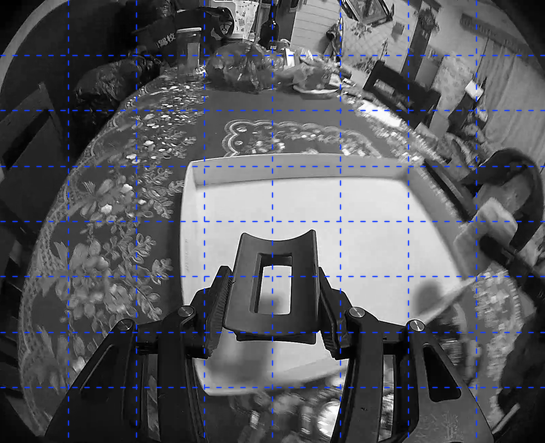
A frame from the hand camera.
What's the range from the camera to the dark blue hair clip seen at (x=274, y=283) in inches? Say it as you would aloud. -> seven inches
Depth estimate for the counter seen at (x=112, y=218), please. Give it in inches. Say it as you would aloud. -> seven inches
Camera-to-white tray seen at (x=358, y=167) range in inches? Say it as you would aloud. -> ten inches
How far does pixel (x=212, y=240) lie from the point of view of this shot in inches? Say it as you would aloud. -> seven inches
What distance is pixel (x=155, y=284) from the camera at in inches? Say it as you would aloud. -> six inches
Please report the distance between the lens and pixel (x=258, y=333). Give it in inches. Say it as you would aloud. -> three inches
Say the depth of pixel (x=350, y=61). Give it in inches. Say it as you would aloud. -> seventy-eight inches
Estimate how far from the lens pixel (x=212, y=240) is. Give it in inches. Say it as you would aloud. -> seven inches
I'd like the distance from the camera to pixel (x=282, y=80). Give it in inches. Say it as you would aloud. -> nineteen inches
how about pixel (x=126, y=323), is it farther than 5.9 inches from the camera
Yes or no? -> no
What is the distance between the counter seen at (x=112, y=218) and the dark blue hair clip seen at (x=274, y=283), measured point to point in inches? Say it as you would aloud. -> seven inches
